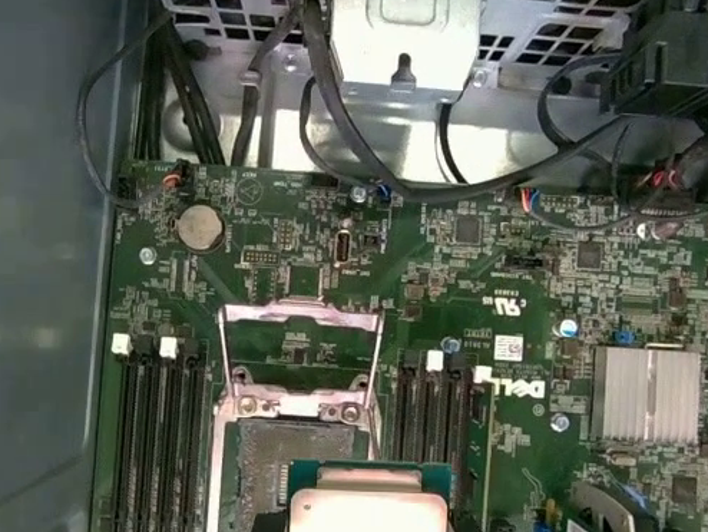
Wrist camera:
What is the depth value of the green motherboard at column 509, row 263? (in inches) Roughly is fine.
Approximately 10 in
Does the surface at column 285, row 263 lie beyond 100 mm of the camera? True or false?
True
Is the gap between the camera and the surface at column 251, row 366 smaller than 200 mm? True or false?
False
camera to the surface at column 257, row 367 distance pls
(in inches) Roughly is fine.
Approximately 10 in
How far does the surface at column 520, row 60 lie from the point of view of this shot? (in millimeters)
Approximately 281 mm
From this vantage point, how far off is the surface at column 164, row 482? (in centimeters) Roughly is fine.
Approximately 25 cm
